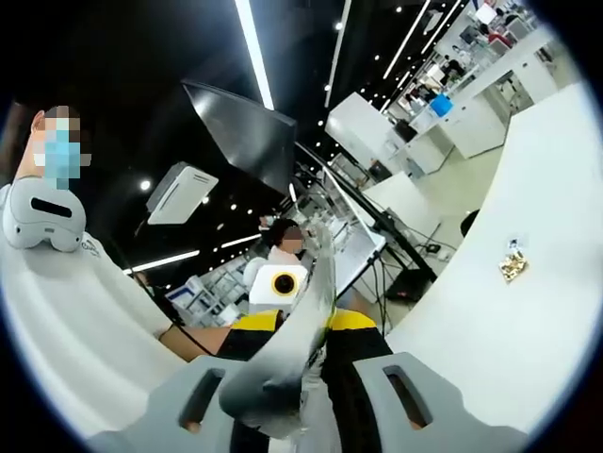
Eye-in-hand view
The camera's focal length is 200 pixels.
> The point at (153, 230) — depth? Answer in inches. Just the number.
105.6
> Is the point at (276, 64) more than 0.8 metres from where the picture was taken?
Yes
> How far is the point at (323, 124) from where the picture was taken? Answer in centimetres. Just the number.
476.9
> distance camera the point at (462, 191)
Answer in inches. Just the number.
71.7
